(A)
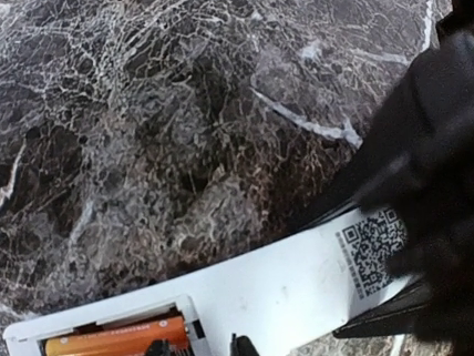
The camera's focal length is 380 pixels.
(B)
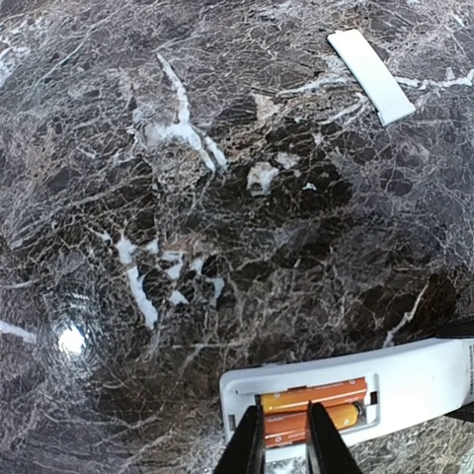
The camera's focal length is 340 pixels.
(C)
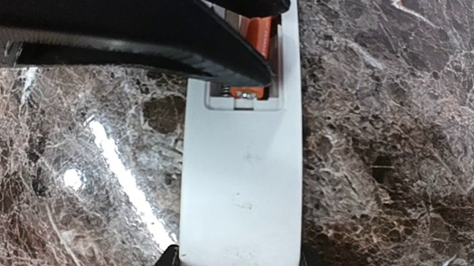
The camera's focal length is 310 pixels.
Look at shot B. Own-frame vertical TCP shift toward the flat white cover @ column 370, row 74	Up
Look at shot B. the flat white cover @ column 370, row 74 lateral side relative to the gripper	Right
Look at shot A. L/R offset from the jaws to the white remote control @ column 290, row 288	Right by 29 millimeters
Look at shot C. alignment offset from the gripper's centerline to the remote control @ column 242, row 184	Right by 1 millimeter; up by 29 millimeters
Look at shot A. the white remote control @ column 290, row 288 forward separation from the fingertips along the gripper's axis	23 millimeters
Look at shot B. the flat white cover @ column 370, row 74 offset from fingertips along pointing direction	131 millimeters
